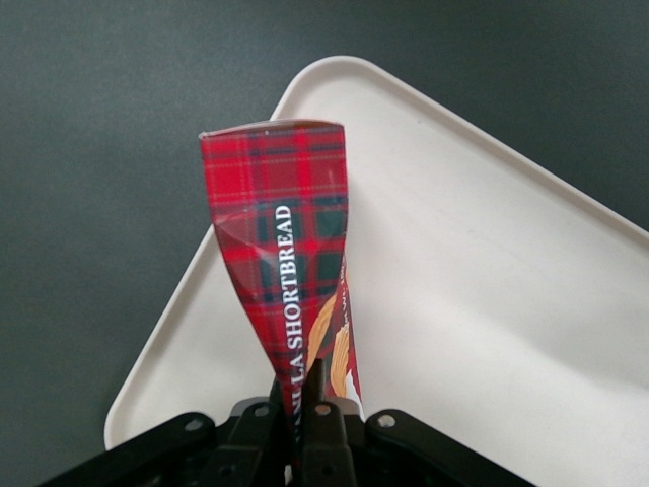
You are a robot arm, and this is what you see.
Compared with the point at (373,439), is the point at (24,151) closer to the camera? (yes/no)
no
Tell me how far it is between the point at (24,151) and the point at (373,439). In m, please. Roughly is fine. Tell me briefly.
That's roughly 0.23 meters.
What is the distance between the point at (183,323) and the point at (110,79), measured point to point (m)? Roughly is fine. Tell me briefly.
~0.14 meters
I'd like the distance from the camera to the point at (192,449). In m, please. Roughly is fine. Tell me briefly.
It's roughly 0.10 meters from the lens.
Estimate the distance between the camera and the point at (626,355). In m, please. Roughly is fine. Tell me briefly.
0.24 meters, roughly.
